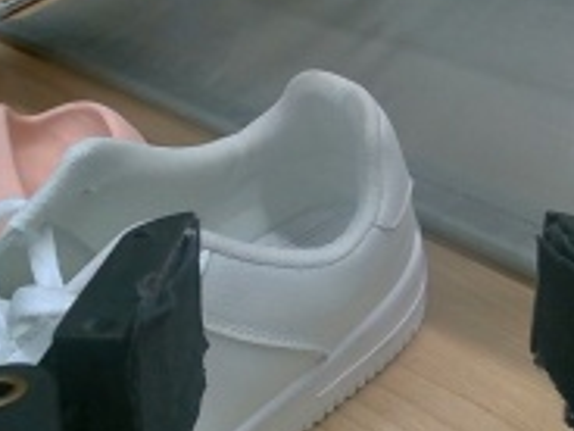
between pixel (88,323) and pixel (4,26) which is further from camera
Answer:
pixel (4,26)
Pixel (88,323) from pixel (57,182), distance in centimeters? Just the number.
Answer:
14.2
Which of these two is further from the camera: pixel (547,73), pixel (4,70)?
Answer:
pixel (4,70)
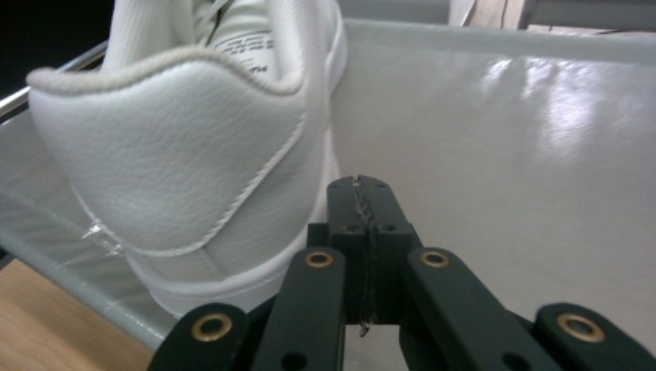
between pixel (410,279) and pixel (350,93) which is further from camera
Answer:
pixel (350,93)
Pixel (390,118) from pixel (636,272), distance in centimeters? Just the number.
Answer:
12.8
Which of these two is further from the camera: pixel (406,93), pixel (319,299)?
Answer:
pixel (406,93)
